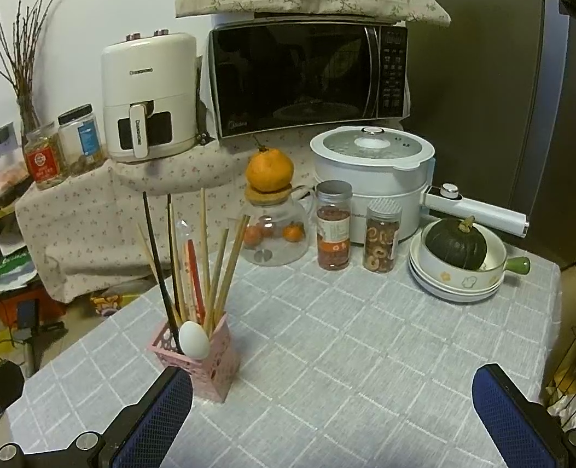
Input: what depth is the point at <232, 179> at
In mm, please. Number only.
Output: 805
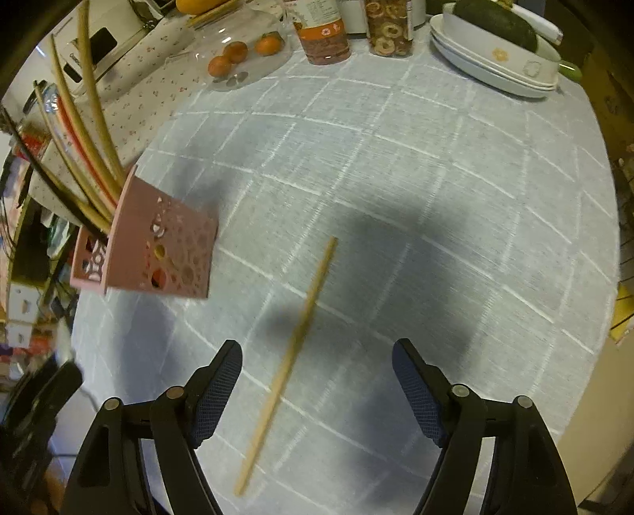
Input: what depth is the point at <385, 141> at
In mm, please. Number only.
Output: 173
